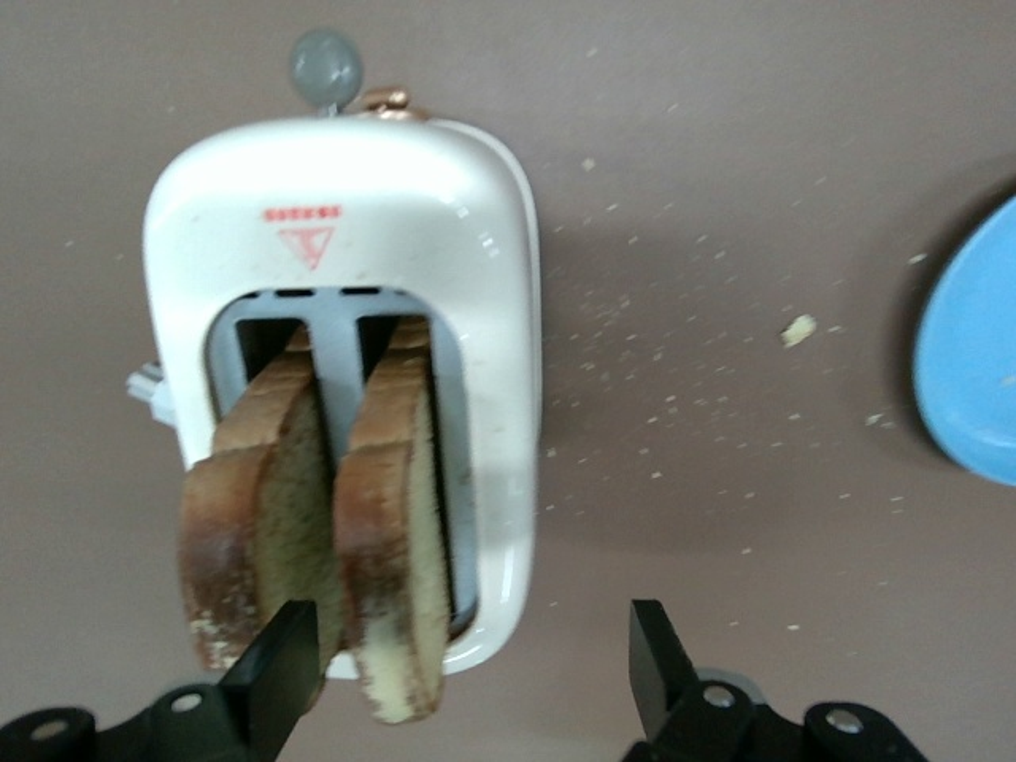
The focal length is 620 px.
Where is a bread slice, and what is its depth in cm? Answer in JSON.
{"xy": [389, 546], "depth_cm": 15.8}
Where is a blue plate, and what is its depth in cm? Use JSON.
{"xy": [964, 364], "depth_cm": 36.0}
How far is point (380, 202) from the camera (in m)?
0.185
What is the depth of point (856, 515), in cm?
40.9
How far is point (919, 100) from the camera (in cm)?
31.8
